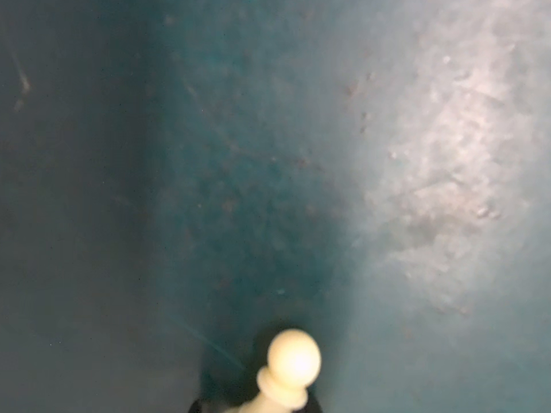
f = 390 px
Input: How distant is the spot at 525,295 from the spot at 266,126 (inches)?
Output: It comes to 2.4 inches.
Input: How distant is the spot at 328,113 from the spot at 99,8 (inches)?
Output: It comes to 1.6 inches.
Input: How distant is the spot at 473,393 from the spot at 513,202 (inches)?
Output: It comes to 1.7 inches.
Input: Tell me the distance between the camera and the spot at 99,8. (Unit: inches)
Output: The depth is 2.5 inches.
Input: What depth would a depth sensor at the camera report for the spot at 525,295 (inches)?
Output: 3.2 inches from the camera.
